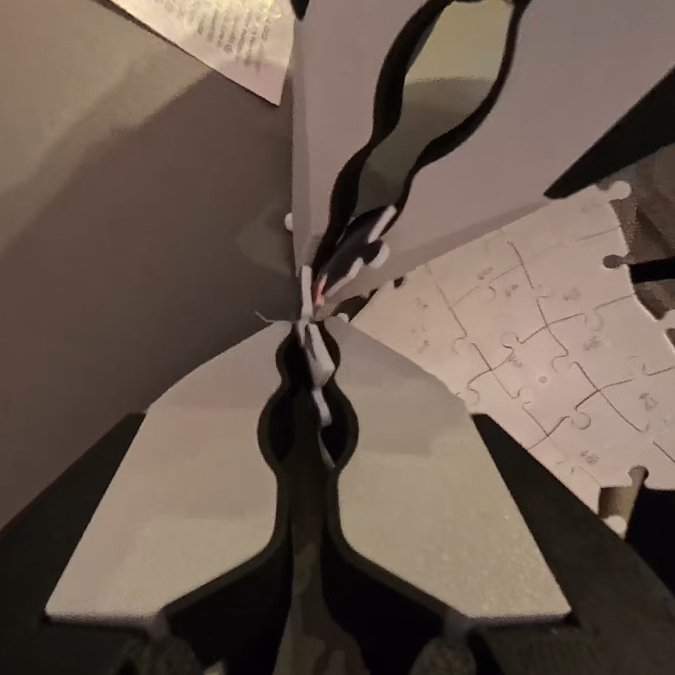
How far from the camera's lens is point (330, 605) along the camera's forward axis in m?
0.075

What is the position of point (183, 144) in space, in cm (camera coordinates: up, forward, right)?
(5.3, 14.9, -4.3)

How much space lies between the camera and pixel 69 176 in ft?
0.425

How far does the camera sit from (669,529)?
0.277m

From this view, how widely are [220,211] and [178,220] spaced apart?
0.014m

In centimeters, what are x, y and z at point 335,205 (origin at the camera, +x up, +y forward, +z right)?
(3.0, 12.4, -0.1)

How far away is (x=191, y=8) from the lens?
0.511ft

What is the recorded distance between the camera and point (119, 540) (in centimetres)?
6.9

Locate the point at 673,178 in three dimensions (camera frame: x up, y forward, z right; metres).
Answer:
(0.584, 2.091, 1.243)

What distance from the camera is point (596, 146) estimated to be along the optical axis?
98 mm

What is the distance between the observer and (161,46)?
0.488 feet

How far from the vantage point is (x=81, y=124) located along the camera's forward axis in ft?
0.436

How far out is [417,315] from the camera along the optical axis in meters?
0.173
